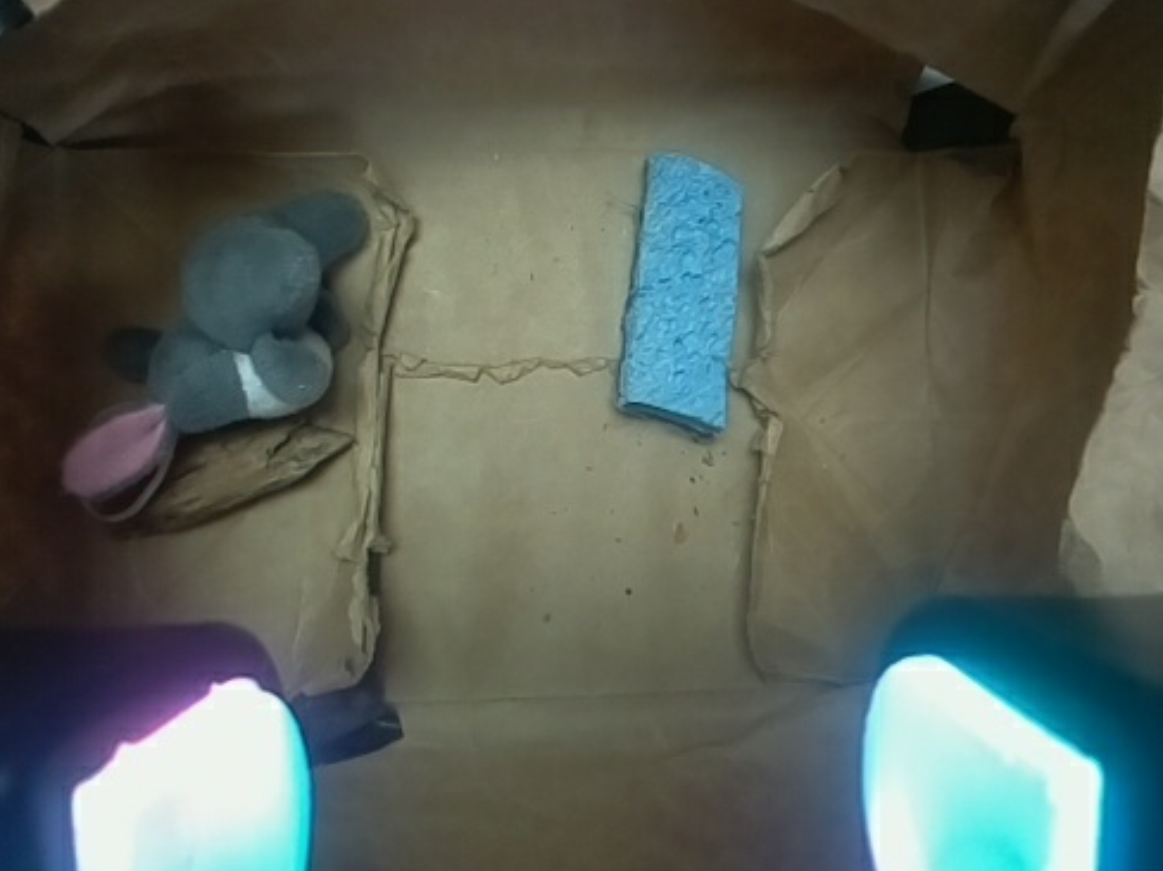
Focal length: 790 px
the blue sponge breadth: 3 centimetres.
max dimension of the blue sponge: 6 centimetres.
